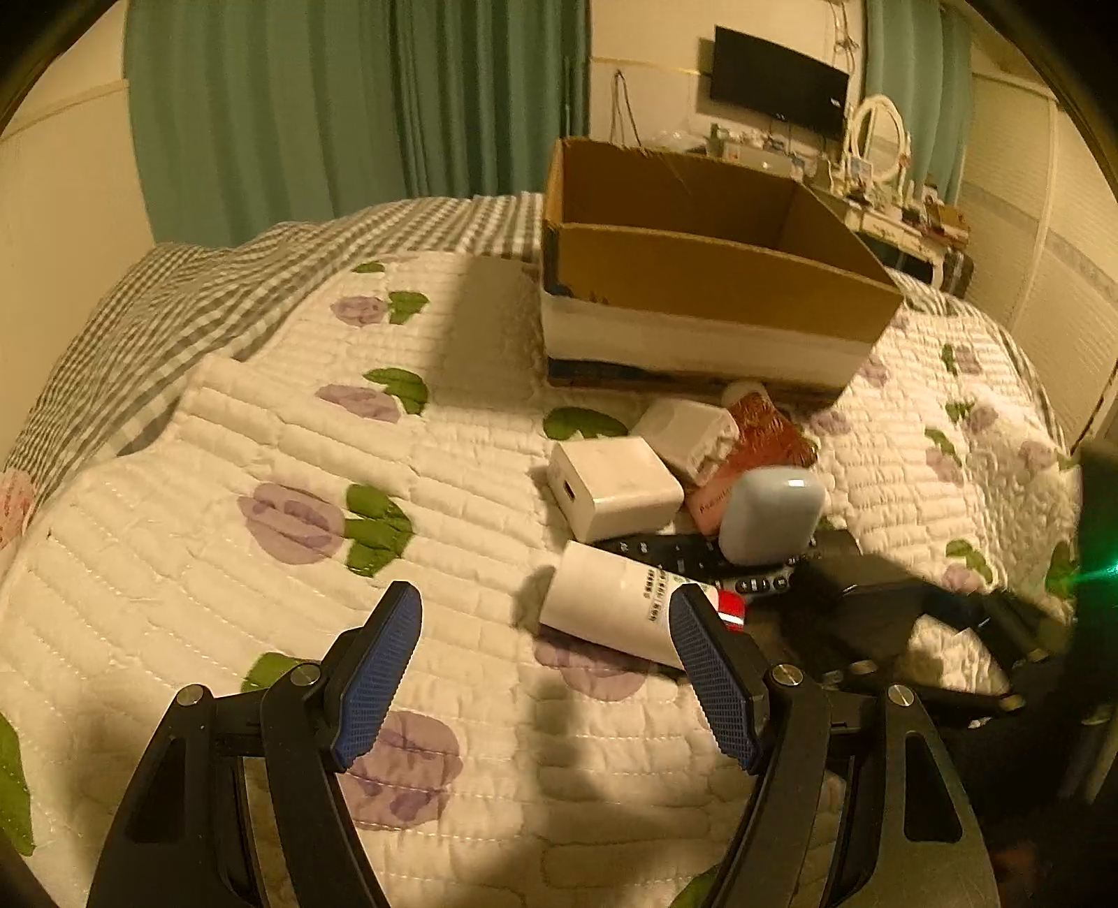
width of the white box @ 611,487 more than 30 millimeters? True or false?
True.

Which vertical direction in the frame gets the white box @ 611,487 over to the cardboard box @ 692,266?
Up.

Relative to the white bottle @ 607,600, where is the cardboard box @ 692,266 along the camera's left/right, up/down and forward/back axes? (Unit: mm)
48 millimeters to the right, then 145 millimeters up, then 27 millimeters forward.

